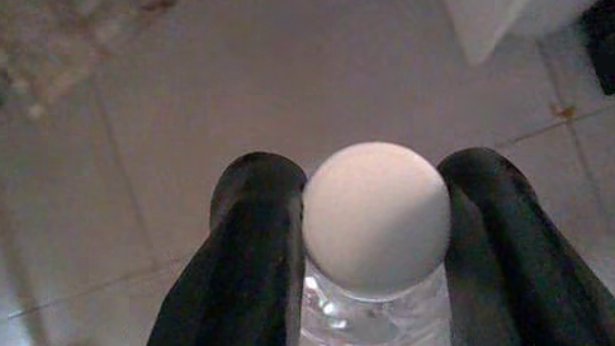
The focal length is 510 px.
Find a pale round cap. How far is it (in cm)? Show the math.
Pixel: (375, 199)
Opposite edges: (376, 142), (376, 298)
Apparent span = 298 − 142 = 156 px
Real span ≈ 2.6 cm
Distance from the camera = focal length × real span / apparent span = 510 × 2.6 / 156 = 8.5 cm
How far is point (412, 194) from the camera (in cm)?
8.6
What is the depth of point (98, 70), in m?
0.738
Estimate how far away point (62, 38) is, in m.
0.743
